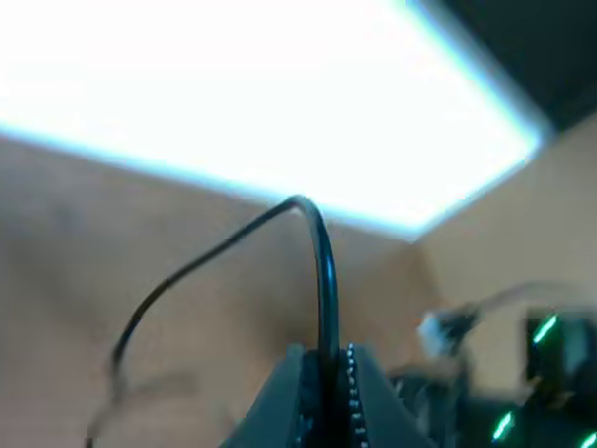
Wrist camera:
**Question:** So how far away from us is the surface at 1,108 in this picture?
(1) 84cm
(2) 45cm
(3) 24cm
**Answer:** 2

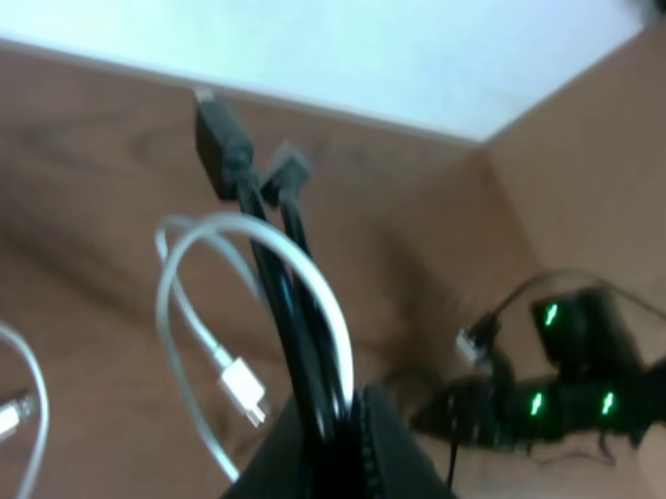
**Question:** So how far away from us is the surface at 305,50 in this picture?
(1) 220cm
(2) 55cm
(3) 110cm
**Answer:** 2

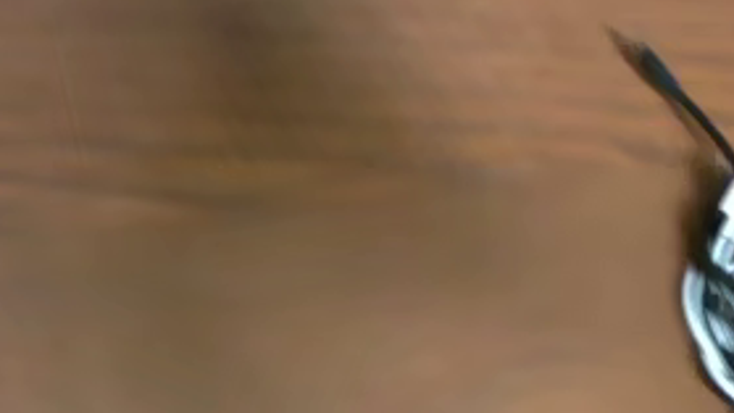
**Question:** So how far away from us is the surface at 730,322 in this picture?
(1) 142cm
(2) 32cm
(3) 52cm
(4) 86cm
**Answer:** 2

